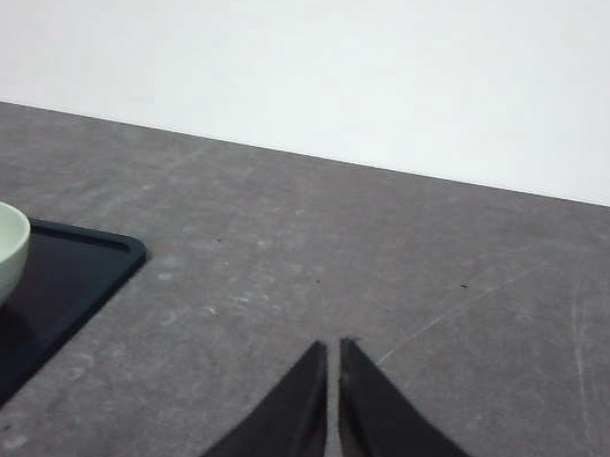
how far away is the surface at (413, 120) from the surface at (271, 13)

0.23 metres

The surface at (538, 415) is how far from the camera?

0.32 metres

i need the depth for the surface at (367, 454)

0.08 metres

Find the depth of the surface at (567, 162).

0.69 metres

